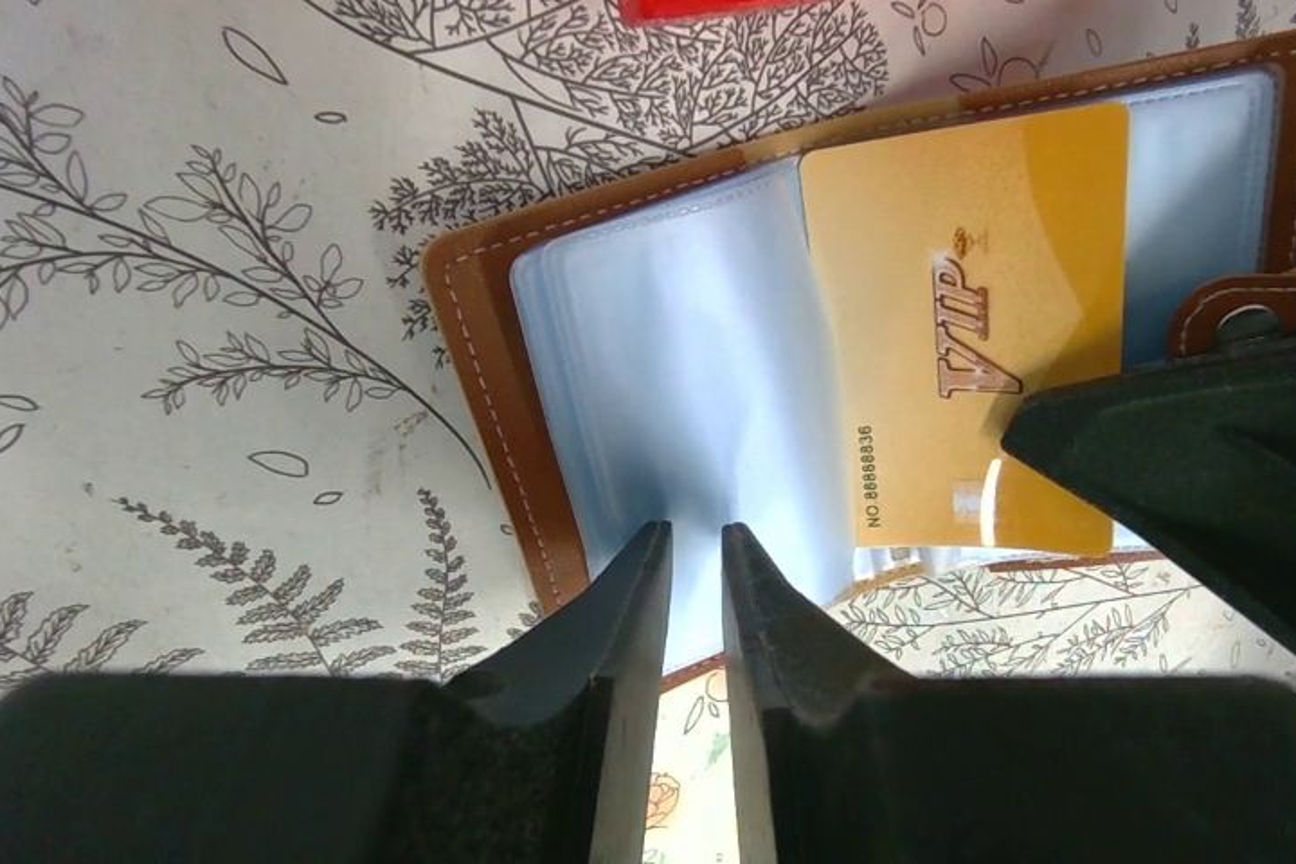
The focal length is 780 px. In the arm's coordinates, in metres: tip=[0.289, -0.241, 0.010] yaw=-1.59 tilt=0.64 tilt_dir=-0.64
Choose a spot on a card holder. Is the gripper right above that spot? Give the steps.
Card holder: at (1293, 58)
Spot straight below the gripper: (690, 532)
Gap right in the image ≈ 0.089 m
Gap up in the image ≈ 0.084 m
Image right, in the arm's axes = (cos(yaw), sin(yaw)) = (cos(-1.59), sin(-1.59)) = (-0.019, -1.000)
Image up, in the arm's axes = (-sin(yaw), cos(yaw)) = (1.000, -0.019)
Move = gap right × image right + gap up × image up = 0.089 × (-0.019, -1.000) + 0.084 × (1.000, -0.019) = (0.082, -0.091) m
New position = tip + move = (0.289, -0.241) + (0.082, -0.091) = (0.371, -0.332) m
Length of the move = √(0.082² + (-0.091)²) = 0.122 m
Lined up (within 0.02 m)? 0.122 ≥ 0.02, so no
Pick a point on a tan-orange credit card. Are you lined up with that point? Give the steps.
Tan-orange credit card: at (963, 215)
Spot straight below the gripper: (690, 532)
Gap right in the image ≈ 0.048 m
Gap up in the image ≈ 0.059 m
Image right, in the arm's axes = (cos(yaw), sin(yaw)) = (cos(-1.59), sin(-1.59)) = (-0.019, -1.000)
Image up, in the arm's axes = (-sin(yaw), cos(yaw)) = (1.000, -0.019)
Move = gap right × image right + gap up × image up = 0.048 × (-0.019, -1.000) + 0.059 × (1.000, -0.019) = (0.058, -0.049) m
New position = tip + move = (0.289, -0.241) + (0.058, -0.049) = (0.347, -0.290) m
Length of the move = √(0.058² + (-0.049)²) = 0.076 m
Lined up (within 0.02 m)? 0.076 ≥ 0.02, so no
